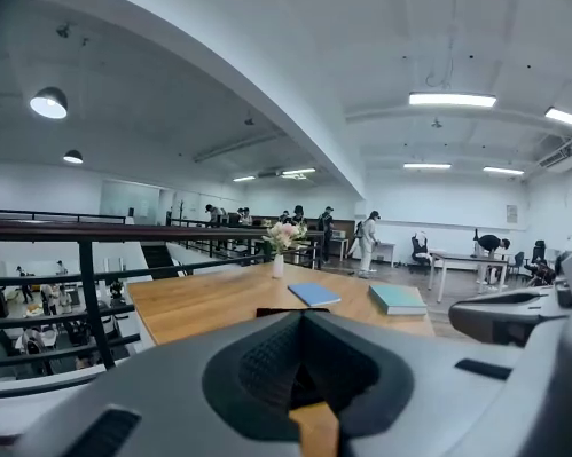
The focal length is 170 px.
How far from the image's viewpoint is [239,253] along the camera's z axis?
376.2 centimetres

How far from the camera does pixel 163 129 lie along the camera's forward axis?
11.148 ft

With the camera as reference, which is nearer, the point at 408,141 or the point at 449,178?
the point at 408,141

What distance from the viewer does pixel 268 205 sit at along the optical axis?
225.67 inches

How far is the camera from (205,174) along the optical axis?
5373 mm

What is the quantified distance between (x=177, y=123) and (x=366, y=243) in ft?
16.730

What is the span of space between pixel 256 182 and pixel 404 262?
5378 mm

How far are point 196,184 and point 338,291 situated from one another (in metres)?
5.723

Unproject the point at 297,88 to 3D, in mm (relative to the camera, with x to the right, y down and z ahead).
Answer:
(105, -1564, 1616)

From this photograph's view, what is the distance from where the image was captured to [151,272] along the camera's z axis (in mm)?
753

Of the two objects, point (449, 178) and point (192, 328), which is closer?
point (192, 328)

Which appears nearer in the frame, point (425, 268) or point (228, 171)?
point (425, 268)

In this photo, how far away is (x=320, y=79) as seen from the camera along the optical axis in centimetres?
199.5

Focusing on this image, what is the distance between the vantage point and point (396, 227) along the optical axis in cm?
460.4

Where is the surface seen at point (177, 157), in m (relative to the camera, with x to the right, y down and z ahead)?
(-3.307, -2.135, 4.588)

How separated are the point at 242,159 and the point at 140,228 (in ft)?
16.534

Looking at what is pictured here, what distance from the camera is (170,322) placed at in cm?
37.0
